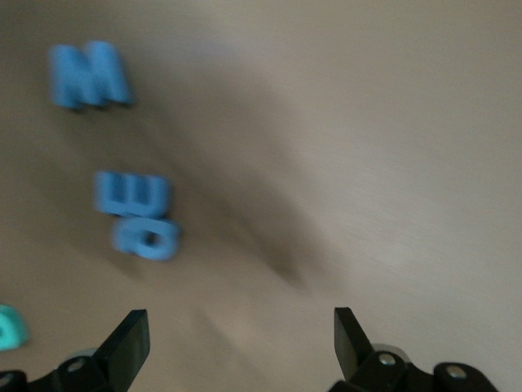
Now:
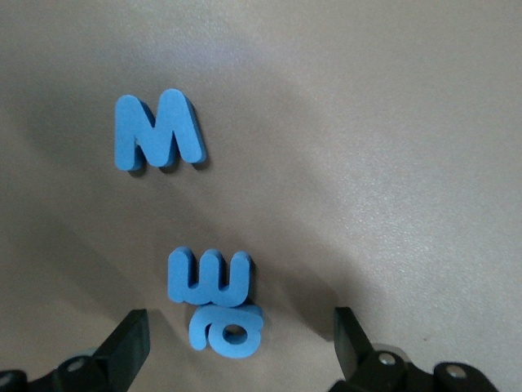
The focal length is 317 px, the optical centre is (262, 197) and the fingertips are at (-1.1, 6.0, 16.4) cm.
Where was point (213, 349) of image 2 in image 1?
[133, 249]
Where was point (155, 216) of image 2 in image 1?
[85, 142]
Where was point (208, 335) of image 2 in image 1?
[128, 238]
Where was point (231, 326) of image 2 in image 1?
[149, 233]
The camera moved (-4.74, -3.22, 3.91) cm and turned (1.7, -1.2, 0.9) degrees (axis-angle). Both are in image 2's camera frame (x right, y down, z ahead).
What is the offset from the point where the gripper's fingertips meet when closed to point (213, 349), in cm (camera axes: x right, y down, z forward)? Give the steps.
Same point in image 1: (133, 249)
Lens distortion: small
With the camera's turn undone = (133, 249) rotated by (-1.7, 1.2, -0.9) degrees = (141, 260)
Shift in y = 260 - 349 = -89 px
Pixels from centre = 260 - 197 = 63 px
Depth = (focal length * move down - pixels from centre * move ahead) / shift = (317 * (-3.22) - 63 * 3.91) / (-89) = (-1020.74 - 246.33) / (-89) = -1267.07 / (-89) = 14.2 cm
Right of the camera = (x - centre x) * depth / focal length = (213 - 262) * 14.2 / 317 = -2.2 cm
Down from the camera = (y - centre y) * depth / focal length = (349 - 197) * 14.2 / 317 = 6.8 cm
From the fingertips = (right, down, depth) - fingertips = (-2.2, 6.8, 14.2) - (-1.1, 6.0, 16.4) = (-1.1, 0.8, -2.2) cm
If I closed now, would that point be between the fingertips? yes
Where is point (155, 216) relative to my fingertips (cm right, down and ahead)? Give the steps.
Same point in image 1: (85, 142)
Lens distortion: small
With the camera's turn undone = (85, 142) rotated by (-1.7, 1.2, -0.9) degrees = (94, 155)
Shift in x = 94 - 155 = -61 px
Pixels from centre = 94 - 262 = -168 px
Depth = (focal length * move right - pixels from centre * move ahead) / shift = (317 * (-4.74) - (-168) * 3.91) / (-61) = (-1502.58 - (-656.88)) / (-61) = -845.7 / (-61) = 13.9 cm
Right of the camera = (x - centre x) * depth / focal length = (155 - 262) * 13.9 / 317 = -4.7 cm
Down from the camera = (y - centre y) * depth / focal length = (216 - 197) * 13.9 / 317 = 0.8 cm
From the fingertips = (right, down, depth) - fingertips = (-4.7, 0.8, 13.9) - (-1.1, 6.0, 16.4) = (-3.6, -5.2, -2.5) cm
If I closed now, would that point be between the fingertips? no
